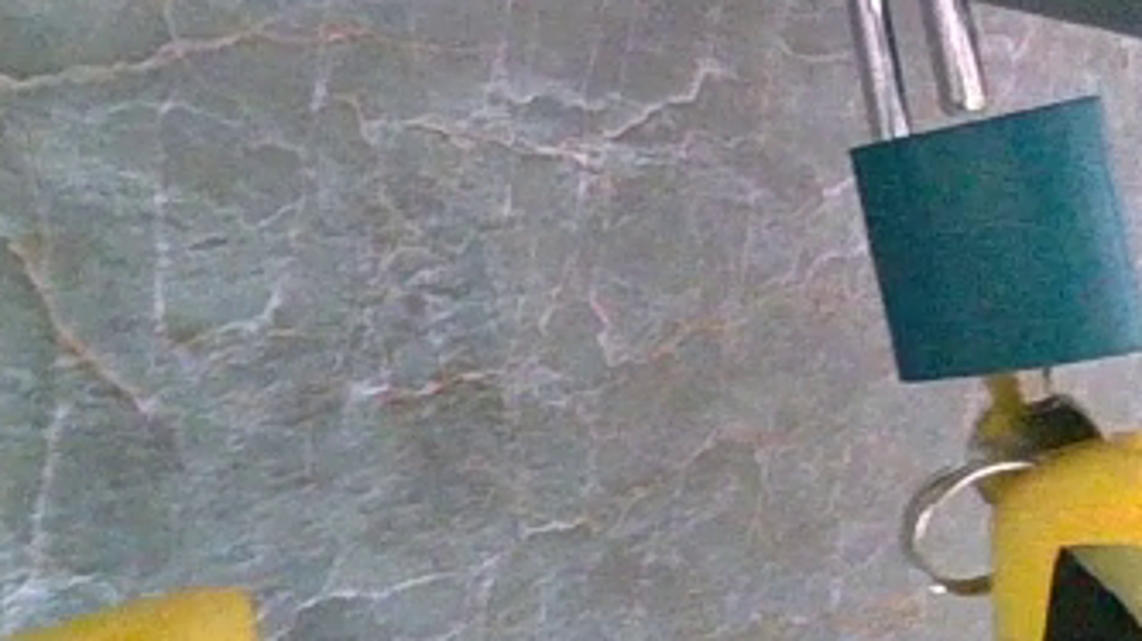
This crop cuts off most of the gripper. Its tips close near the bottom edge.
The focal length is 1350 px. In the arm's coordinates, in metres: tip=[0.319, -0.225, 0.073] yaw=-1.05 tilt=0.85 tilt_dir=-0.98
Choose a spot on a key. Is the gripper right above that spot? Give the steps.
Key: at (1027, 409)
Where the gripper would land: (185, 324)
Gap right in the image ≈ 0.053 m
Gap up in the image ≈ -0.008 m
Image right, in the arm's axes = (cos(yaw), sin(yaw)) = (cos(-1.05), sin(-1.05)) = (0.498, -0.867)
Image up, in the arm's axes = (-sin(yaw), cos(yaw)) = (0.867, 0.498)
Move = gap right · image right + gap up · image up = 0.053 · (0.498, -0.867) + (-0.008) · (0.867, 0.498) = (0.019, -0.050) m
Goal = tip + move = (0.319, -0.225) + (0.019, -0.050) = (0.338, -0.275) m
Length of the move = √(0.019² + (-0.050)²) = 0.053 m
Lined up (within 0.02 m)? 0.053 ≥ 0.02, so no
